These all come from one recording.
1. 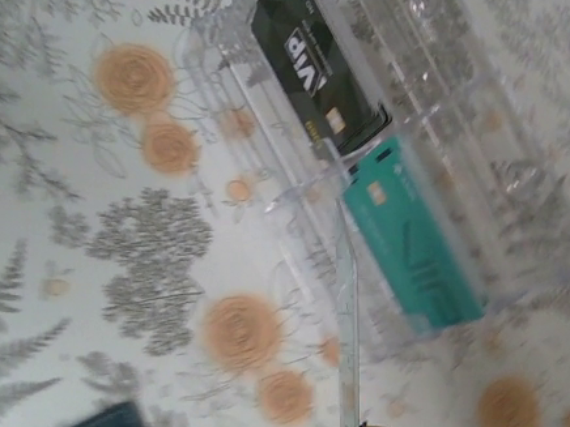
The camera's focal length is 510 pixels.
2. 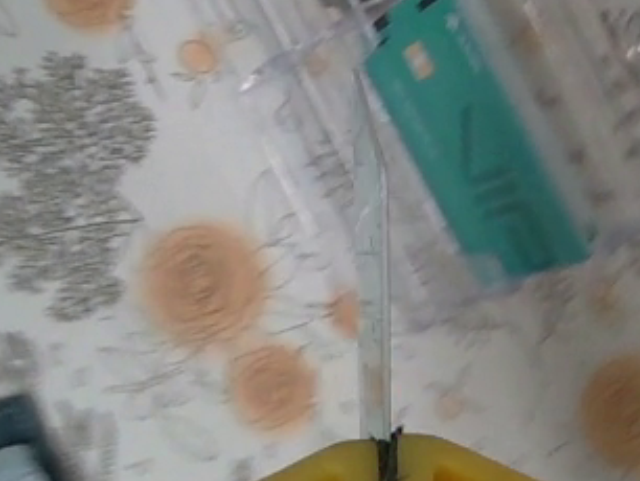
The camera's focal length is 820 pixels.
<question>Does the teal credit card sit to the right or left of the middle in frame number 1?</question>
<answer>right</answer>
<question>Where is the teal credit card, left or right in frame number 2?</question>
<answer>right</answer>
